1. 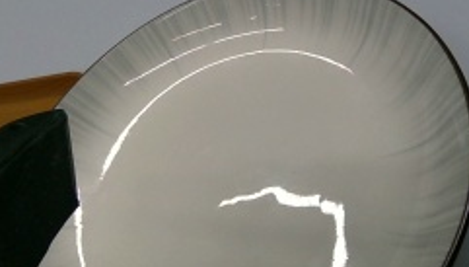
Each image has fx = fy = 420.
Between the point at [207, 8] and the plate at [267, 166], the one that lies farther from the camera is the point at [207, 8].
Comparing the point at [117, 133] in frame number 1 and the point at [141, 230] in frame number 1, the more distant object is the point at [117, 133] in frame number 1.
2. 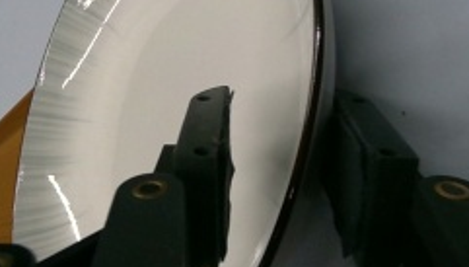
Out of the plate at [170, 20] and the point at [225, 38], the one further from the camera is the plate at [170, 20].
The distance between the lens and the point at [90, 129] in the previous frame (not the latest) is 8.1 inches.
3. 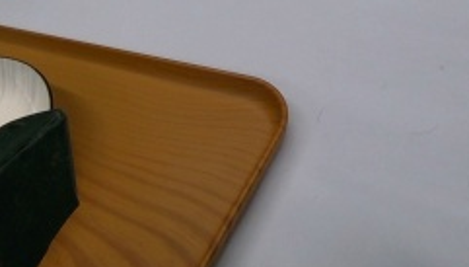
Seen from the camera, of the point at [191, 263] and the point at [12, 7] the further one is the point at [12, 7].
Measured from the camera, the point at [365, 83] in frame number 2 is 4.7 inches away.
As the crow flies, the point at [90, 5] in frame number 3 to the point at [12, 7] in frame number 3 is 3.5 inches.
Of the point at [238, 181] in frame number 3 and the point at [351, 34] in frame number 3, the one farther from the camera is the point at [351, 34] in frame number 3.
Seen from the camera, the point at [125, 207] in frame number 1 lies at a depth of 7.4 inches.
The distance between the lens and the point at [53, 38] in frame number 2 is 8.0 inches.
